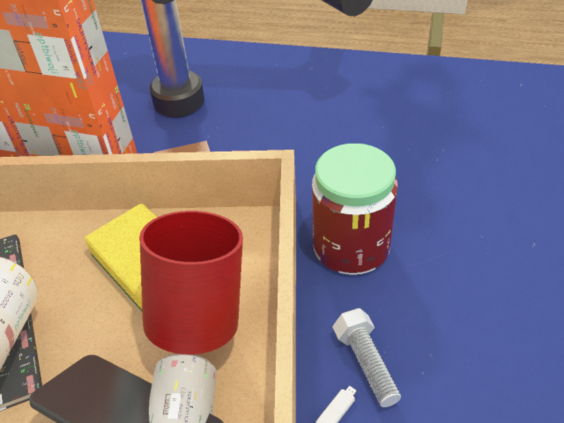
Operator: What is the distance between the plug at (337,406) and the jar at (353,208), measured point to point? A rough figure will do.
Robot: About 17 centimetres apart.
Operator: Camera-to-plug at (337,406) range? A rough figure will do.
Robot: Its depth is about 53 centimetres.
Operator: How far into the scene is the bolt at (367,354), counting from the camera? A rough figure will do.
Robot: Around 54 centimetres.
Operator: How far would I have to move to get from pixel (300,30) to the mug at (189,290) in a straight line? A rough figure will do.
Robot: 225 centimetres or so.
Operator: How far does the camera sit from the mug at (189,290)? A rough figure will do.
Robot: The camera is 48 centimetres from the mug at (189,290).
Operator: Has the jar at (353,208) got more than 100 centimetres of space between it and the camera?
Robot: No
